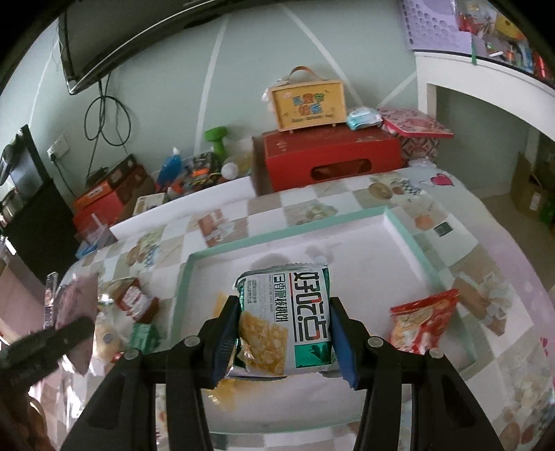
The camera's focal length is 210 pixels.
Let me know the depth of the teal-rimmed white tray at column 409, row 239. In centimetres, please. 23 centimetres
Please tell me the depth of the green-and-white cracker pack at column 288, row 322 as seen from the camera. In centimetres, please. 10 centimetres
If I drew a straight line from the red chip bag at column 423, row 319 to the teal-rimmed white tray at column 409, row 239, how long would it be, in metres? 0.12 metres
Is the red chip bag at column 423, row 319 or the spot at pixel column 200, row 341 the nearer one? the spot at pixel column 200, row 341
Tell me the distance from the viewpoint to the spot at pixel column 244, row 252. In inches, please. 12 inches
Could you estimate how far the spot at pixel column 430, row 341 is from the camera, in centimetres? 12 centimetres
